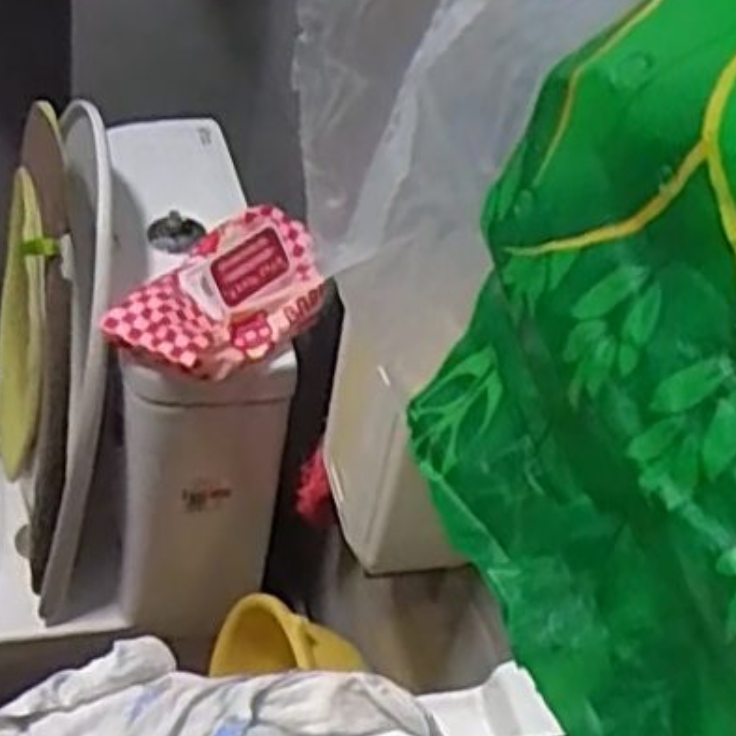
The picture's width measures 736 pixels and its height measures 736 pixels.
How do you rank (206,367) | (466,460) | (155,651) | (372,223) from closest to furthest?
1. (466,460)
2. (372,223)
3. (155,651)
4. (206,367)

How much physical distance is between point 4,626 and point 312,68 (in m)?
0.89

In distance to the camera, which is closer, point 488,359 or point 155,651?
point 488,359

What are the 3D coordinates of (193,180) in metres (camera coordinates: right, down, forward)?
(-0.189, -0.201, 1.200)

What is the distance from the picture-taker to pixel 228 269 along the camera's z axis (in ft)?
3.03

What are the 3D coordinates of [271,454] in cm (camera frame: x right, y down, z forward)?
(-8.6, 7.7, 98.6)

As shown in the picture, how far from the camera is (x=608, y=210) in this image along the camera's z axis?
0.24 metres

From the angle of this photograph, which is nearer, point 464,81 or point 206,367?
point 464,81

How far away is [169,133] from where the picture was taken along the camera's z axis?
1.16 m

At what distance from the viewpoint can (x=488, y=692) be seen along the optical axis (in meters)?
0.66

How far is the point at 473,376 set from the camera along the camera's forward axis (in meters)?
0.30

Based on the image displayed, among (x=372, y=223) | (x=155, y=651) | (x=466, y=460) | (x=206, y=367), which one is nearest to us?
(x=466, y=460)

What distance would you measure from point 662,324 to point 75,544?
2.970 feet

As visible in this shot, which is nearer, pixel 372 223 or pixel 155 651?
pixel 372 223

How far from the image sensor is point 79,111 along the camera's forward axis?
3.305 ft

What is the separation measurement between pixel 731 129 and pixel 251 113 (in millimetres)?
1308

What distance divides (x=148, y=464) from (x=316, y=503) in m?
0.15

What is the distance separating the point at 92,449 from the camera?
1004 mm

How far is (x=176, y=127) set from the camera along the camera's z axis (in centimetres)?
115.8

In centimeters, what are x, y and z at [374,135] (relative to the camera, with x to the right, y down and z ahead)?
(0.1, -7.0, 34.4)

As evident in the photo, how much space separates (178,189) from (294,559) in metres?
0.43

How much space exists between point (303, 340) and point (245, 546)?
9.16 inches

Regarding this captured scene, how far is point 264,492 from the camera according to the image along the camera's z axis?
101.2cm
